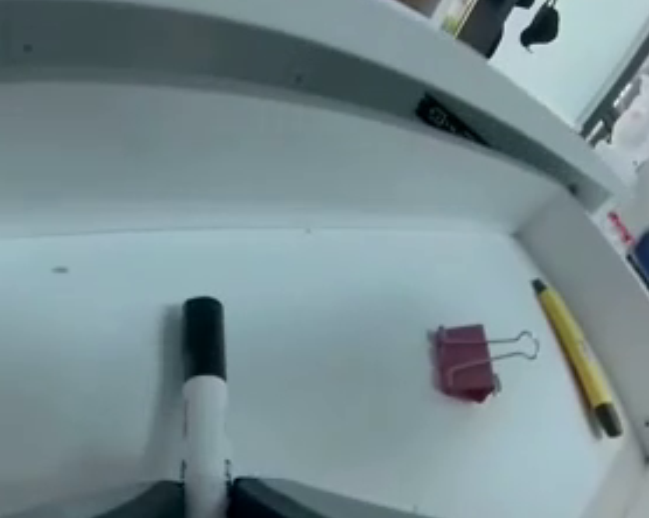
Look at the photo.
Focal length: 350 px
What is the depth value of the marker at [204, 400]? A rough figure will do. roughly 4 inches
The surface at [297, 297] to the surface at [185, 236], how far? A rough figure will do. roughly 3 inches
how far between the surface at [435, 383] and the marker at [204, 400]
A rough figure will do. roughly 5 inches
